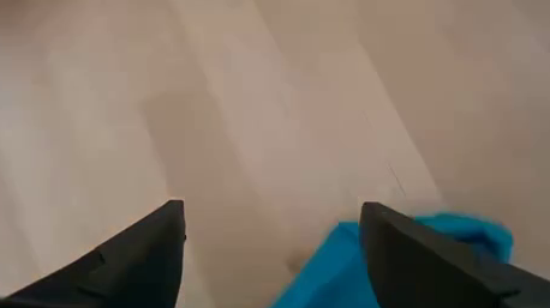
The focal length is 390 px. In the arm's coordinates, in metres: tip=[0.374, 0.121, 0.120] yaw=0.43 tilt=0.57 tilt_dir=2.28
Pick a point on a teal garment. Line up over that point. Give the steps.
Teal garment: pixel (340, 296)
Spot straight below the gripper: (299, 225)
Gap right in the picture ≈ 0.022 m
Gap up in the picture ≈ -0.039 m
Picture right, in the arm's axes = (cos(yaw), sin(yaw)) = (cos(0.43), sin(0.43)) = (0.909, 0.417)
Picture up, in the arm's axes = (-sin(yaw), cos(yaw)) = (-0.417, 0.909)
Move = gap right · picture right + gap up · picture up = 0.022 · (0.909, 0.417) + (-0.039) · (-0.417, 0.909) = (0.036, -0.026) m
Target = tip + move = (0.374, 0.121) + (0.036, -0.026) = (0.410, 0.095) m
Distance to move = √(0.036² + (-0.026)²) = 0.044 m
Already lined up (within 0.02 m)? 0.044 ≥ 0.02, so no
